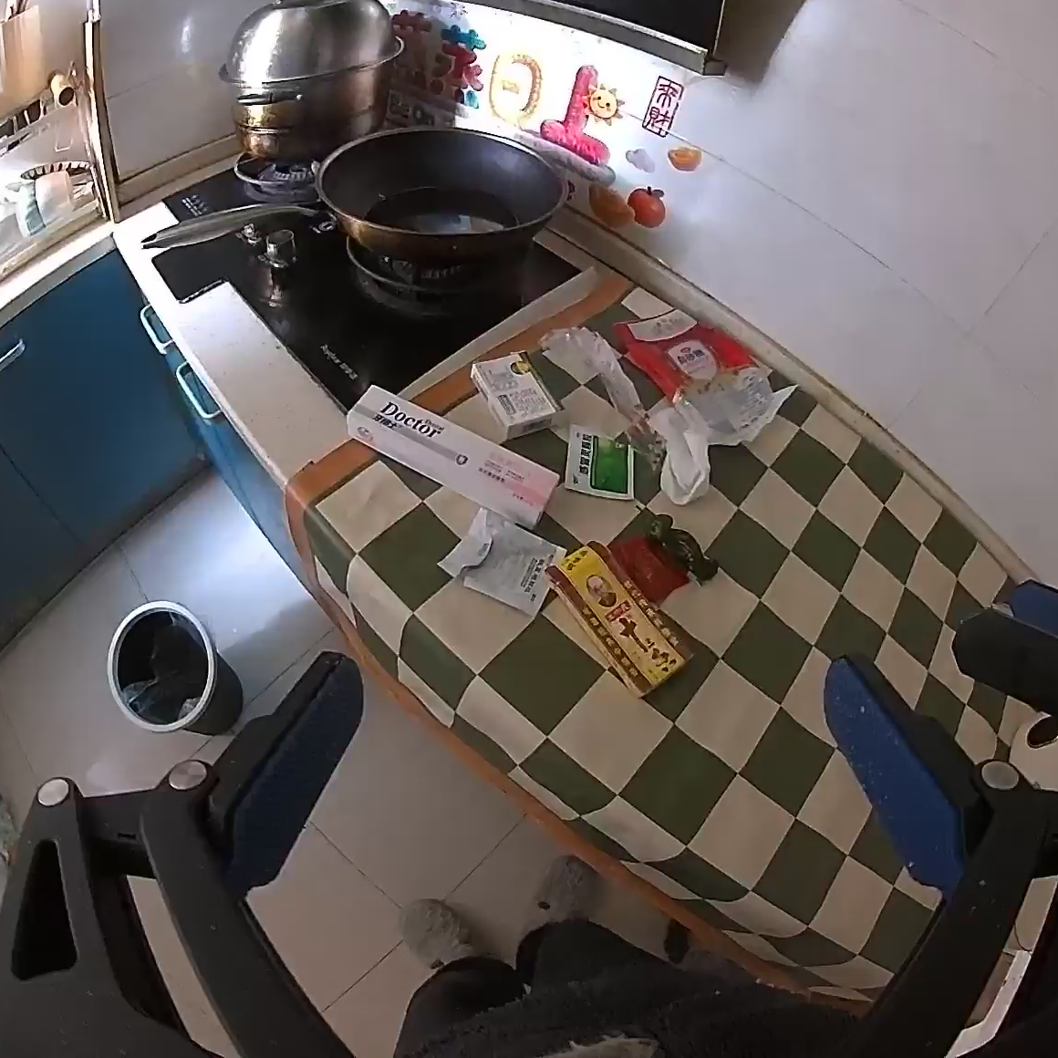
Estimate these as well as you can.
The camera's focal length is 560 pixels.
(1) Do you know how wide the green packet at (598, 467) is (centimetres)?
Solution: 6.9
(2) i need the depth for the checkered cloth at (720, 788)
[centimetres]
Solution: 41.5
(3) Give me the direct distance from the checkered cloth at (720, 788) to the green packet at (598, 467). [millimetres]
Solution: 330
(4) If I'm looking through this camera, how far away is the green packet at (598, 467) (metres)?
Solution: 0.563
